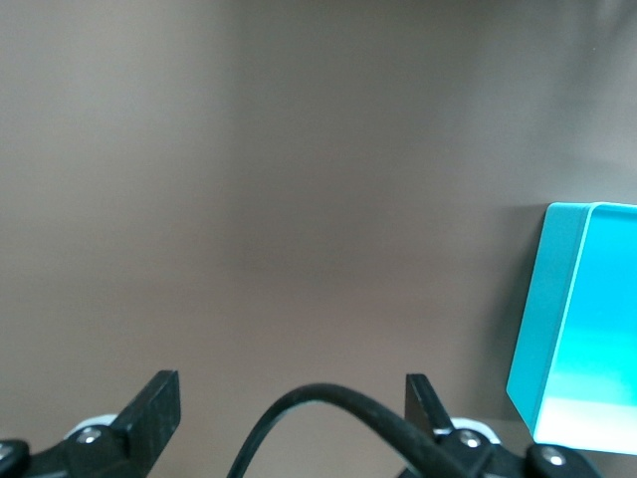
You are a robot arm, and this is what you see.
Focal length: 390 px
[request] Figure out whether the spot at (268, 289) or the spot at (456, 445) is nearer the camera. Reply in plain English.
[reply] The spot at (456, 445) is closer to the camera.
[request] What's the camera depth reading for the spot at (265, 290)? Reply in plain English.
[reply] It's roughly 51 centimetres from the lens.
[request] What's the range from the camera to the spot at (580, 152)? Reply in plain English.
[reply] Approximately 47 centimetres.
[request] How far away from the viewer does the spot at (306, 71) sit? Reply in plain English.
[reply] Close to 46 centimetres.
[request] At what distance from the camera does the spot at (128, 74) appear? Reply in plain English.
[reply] About 46 centimetres.
